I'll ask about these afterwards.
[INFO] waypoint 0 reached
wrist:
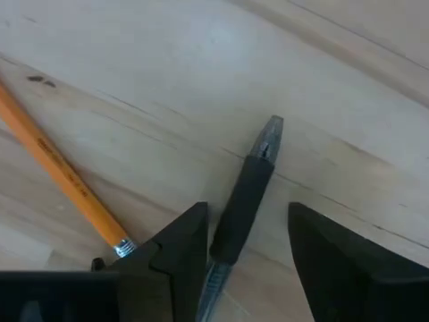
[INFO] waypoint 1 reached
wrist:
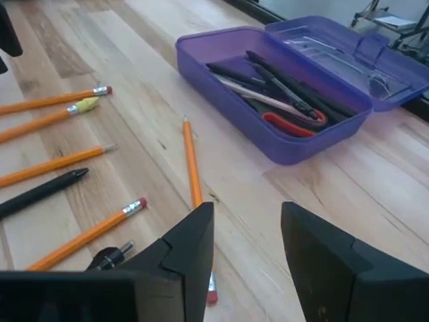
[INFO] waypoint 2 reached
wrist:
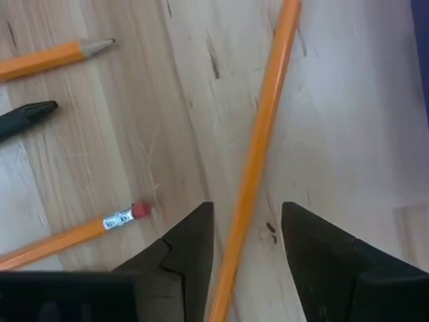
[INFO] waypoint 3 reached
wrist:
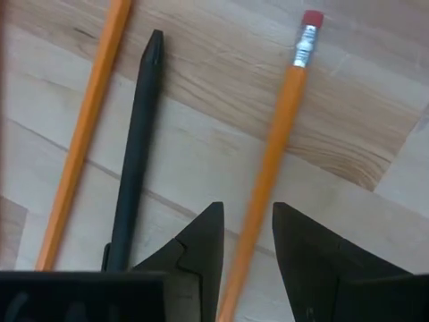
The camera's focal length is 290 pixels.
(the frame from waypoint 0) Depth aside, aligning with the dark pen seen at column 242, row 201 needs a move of 0.3cm to the left and 0.7cm up.
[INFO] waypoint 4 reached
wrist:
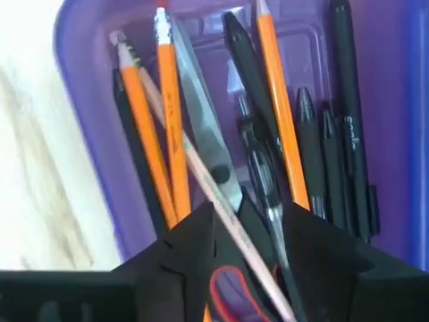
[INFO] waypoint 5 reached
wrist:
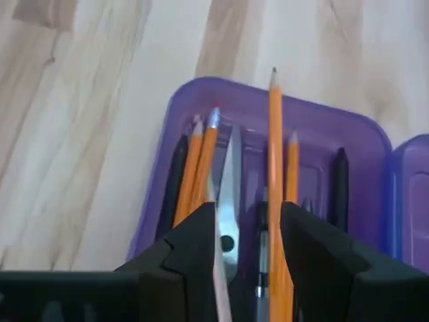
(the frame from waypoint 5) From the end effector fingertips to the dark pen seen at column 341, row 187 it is 11.2cm.
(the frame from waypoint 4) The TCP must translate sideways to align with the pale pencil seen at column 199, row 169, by 2.2cm to the left.
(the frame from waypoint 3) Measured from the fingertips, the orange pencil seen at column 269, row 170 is 2.1cm away.
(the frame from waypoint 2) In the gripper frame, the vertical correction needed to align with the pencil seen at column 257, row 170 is 0.9cm up.
